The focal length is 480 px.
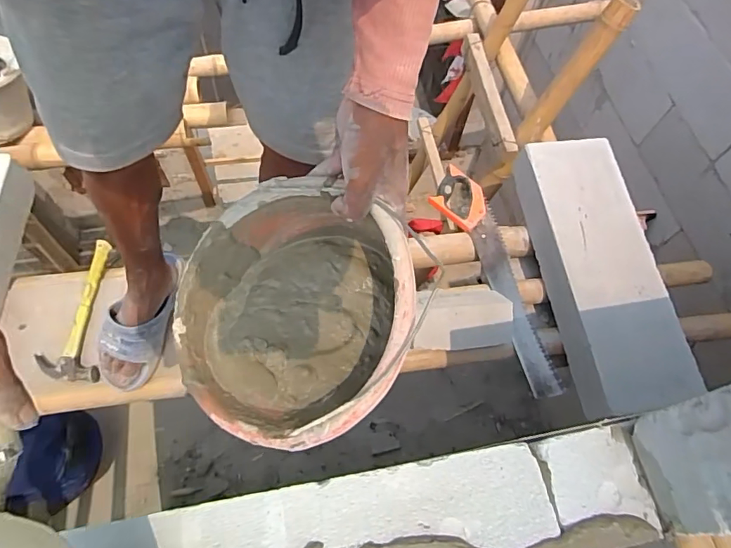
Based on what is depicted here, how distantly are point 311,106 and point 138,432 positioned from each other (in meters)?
2.349

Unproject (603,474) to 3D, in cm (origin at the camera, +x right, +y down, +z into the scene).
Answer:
(21.7, 18.3, 43.9)

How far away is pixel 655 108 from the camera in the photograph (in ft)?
4.809

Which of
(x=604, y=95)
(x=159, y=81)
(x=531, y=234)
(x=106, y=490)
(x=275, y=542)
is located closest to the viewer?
(x=275, y=542)

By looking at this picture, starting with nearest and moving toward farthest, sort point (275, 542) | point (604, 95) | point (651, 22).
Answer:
1. point (275, 542)
2. point (651, 22)
3. point (604, 95)

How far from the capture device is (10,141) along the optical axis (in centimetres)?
108.2

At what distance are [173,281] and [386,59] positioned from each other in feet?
2.310

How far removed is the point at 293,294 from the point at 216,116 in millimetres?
894

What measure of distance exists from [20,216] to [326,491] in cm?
91.7

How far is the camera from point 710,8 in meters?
1.269

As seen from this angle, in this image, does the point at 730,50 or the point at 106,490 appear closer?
the point at 730,50

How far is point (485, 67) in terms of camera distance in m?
1.317

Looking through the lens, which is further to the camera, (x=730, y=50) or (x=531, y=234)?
(x=730, y=50)

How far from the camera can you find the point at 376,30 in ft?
1.153

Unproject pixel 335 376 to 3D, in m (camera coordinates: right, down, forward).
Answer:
(-0.030, 0.103, 0.482)

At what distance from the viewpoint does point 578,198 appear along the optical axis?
3.281 ft

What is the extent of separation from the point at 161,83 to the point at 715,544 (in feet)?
3.752

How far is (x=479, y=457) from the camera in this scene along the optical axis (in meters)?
0.440

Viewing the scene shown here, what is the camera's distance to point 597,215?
979 millimetres

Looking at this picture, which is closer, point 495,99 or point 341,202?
point 341,202

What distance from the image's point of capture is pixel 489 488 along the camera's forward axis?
0.427 metres

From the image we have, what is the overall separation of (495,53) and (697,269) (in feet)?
2.506

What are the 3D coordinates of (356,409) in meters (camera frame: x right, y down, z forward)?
(-0.007, 0.110, 0.388)
